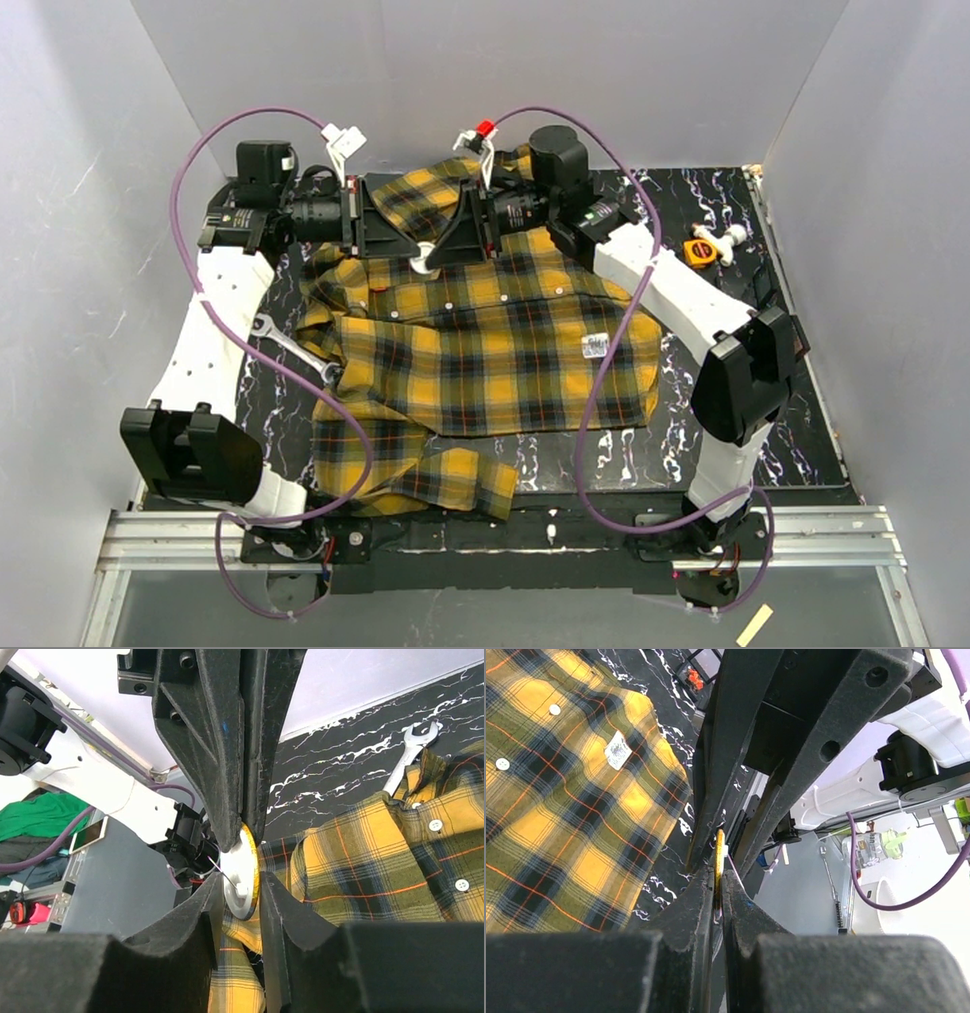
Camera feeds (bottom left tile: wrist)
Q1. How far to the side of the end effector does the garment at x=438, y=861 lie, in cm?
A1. right: 23

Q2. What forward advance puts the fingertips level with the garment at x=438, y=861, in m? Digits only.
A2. 0.13

